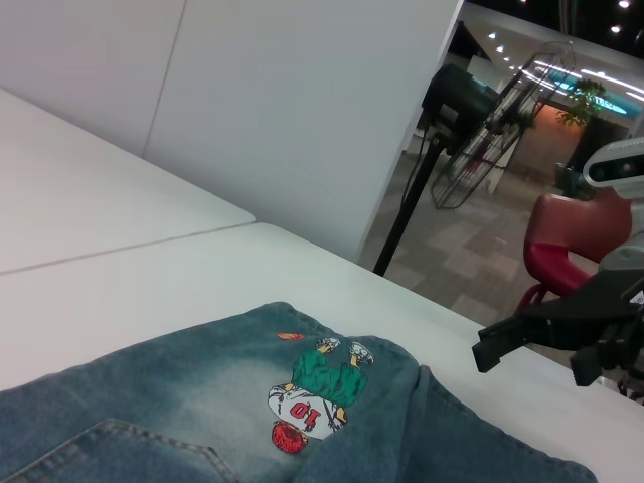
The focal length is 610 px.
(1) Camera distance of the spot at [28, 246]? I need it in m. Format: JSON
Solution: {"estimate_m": 0.547}
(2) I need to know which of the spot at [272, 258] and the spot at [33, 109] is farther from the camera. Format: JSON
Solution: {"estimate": "spot at [33, 109]"}
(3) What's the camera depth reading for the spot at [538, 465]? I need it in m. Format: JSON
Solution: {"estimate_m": 0.478}
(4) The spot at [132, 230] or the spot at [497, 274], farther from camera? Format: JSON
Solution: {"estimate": "spot at [497, 274]"}
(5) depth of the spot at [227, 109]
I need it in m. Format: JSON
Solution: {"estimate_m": 0.922}
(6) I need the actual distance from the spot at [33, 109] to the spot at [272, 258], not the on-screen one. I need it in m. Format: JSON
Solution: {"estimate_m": 0.555}
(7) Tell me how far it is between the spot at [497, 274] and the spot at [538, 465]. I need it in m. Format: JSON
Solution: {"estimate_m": 3.430}
